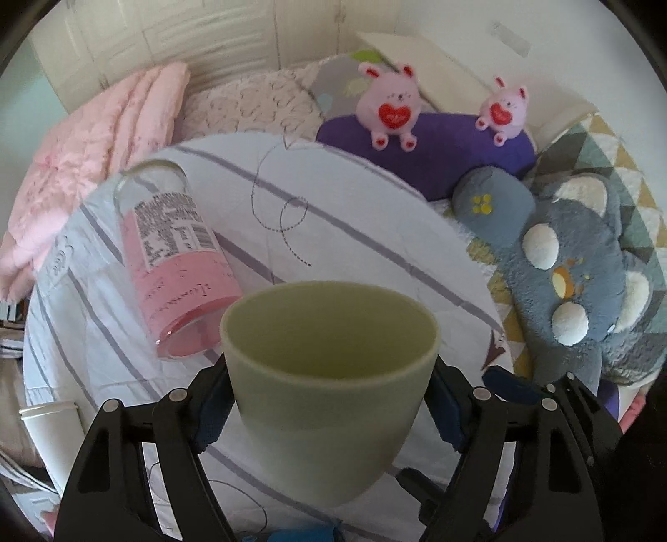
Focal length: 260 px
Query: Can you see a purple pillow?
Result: Yes.
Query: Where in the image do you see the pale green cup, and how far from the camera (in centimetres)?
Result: (329, 388), 5.8 centimeters
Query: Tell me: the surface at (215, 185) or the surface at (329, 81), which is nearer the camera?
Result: Closer: the surface at (215, 185)
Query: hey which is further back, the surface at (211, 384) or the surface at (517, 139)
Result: The surface at (517, 139) is the more distant one.
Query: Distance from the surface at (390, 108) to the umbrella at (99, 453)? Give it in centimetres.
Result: This photo doesn't show any umbrella.
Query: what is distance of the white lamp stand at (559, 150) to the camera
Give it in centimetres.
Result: I don't see any white lamp stand in this image.
